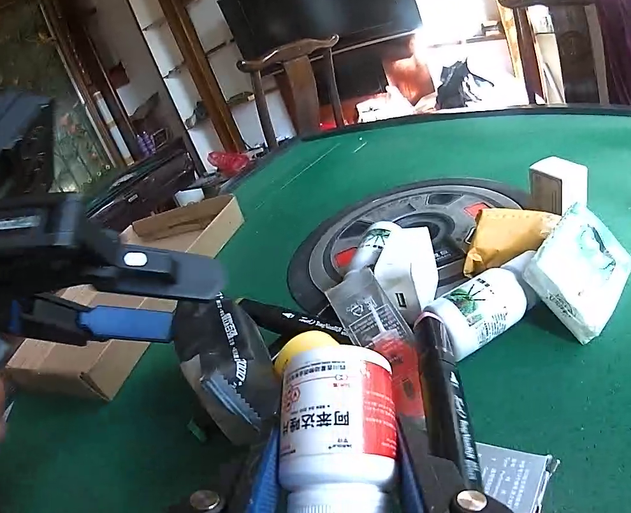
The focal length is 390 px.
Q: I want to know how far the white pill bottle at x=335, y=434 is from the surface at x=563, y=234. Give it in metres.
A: 0.173
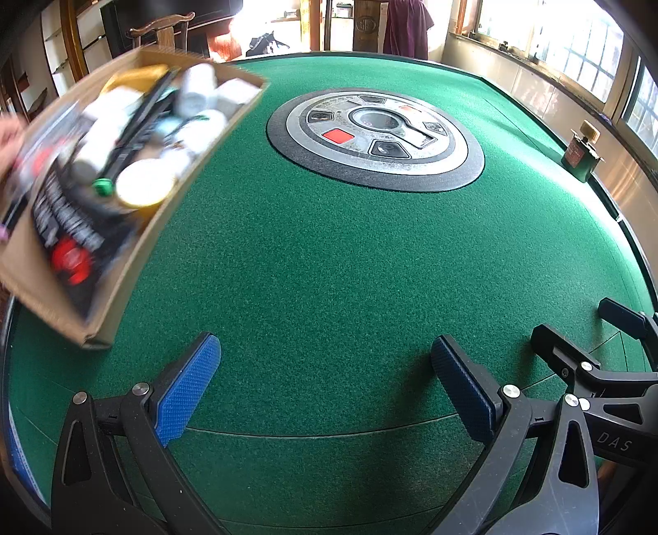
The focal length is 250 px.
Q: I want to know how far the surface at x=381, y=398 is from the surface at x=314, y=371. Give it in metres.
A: 0.032
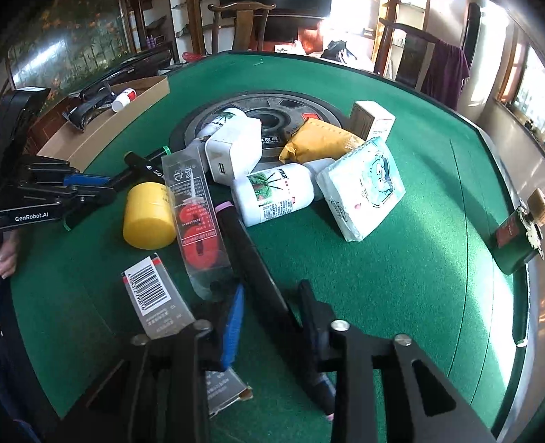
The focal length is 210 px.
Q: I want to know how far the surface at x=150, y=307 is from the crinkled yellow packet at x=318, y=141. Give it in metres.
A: 0.179
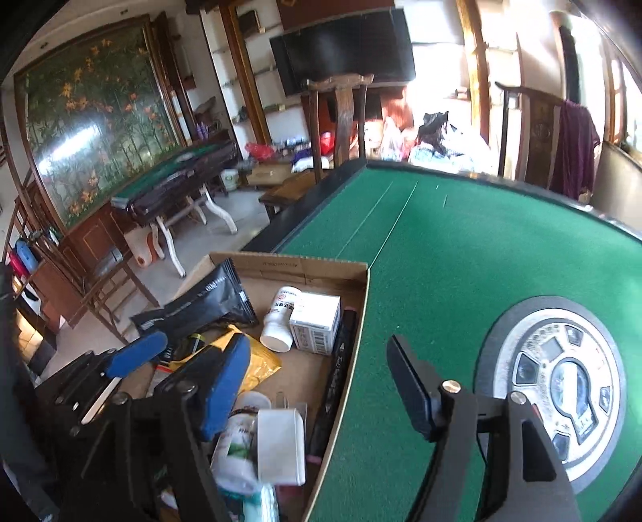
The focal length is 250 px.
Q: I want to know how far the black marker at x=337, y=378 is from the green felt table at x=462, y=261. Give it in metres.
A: 0.204
